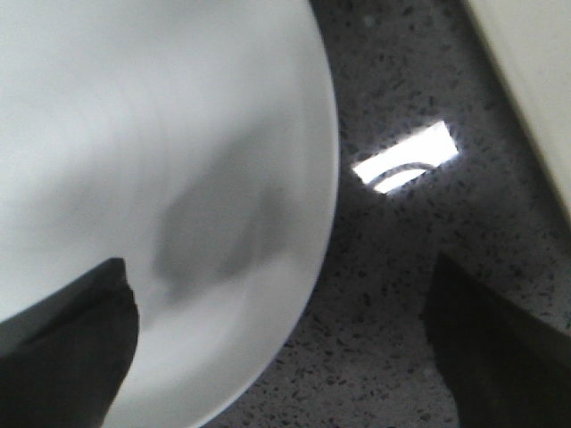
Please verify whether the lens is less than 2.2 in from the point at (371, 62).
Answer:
No.
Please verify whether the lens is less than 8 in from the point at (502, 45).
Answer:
Yes.
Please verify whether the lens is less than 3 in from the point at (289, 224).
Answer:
No.
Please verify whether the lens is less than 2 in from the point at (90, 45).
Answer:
No.
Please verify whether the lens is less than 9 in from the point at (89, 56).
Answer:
Yes.
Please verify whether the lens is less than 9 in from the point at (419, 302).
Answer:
Yes.
